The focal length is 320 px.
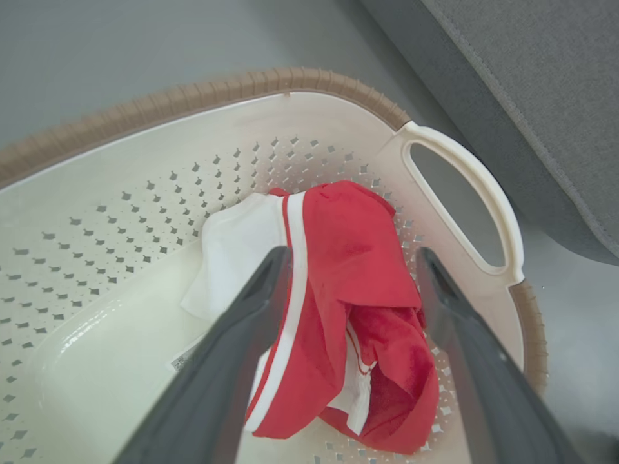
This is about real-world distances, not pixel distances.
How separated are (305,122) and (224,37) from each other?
0.230 m

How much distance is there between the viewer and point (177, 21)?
0.347m

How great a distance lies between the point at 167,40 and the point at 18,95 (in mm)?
139

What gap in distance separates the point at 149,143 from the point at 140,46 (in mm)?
218

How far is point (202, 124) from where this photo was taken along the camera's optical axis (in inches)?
7.32

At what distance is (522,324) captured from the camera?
15.9 cm

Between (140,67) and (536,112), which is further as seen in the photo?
(140,67)

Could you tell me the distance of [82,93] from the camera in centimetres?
29.8

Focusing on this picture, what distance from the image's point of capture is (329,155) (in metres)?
0.222

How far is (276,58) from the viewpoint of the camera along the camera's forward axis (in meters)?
0.373

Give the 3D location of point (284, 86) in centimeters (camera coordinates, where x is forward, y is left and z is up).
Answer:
(18.5, 1.4, 8.3)

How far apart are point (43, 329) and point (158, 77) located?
240mm

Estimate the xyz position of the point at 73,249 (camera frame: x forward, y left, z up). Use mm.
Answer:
(201, 141, -11)

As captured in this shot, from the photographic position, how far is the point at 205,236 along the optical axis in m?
0.261

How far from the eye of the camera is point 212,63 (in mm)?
347

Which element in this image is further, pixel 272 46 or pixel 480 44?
pixel 272 46

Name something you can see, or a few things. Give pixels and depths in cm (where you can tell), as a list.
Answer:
- basket [195,96]: 16.7 cm
- clothing [356,258]
- paper label [181,361]

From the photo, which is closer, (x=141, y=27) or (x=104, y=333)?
(x=104, y=333)
